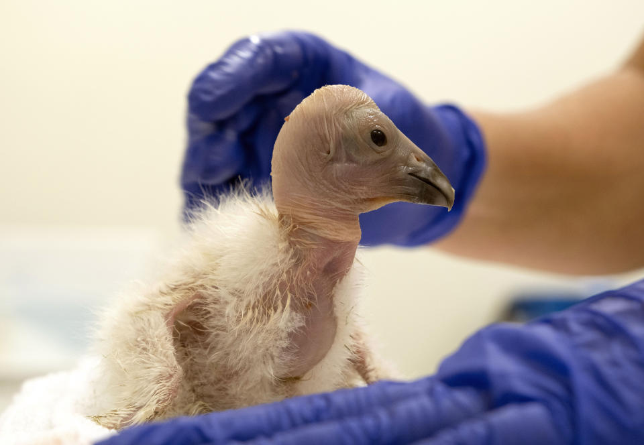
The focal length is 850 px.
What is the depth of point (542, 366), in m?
0.223
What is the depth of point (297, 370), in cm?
26.1
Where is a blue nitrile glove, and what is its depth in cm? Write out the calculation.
Position in the image: (278, 88)
Edges: (189, 94), (481, 171)
Span in the image = √((481 - 189)² + (171 - 94)²) = 302 px
Physical span ≈ 13.0 cm
Depth = focal length × physical span / span in the image = 850 × 13.0 / 302 = 36.6 cm
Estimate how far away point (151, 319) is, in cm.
24.7
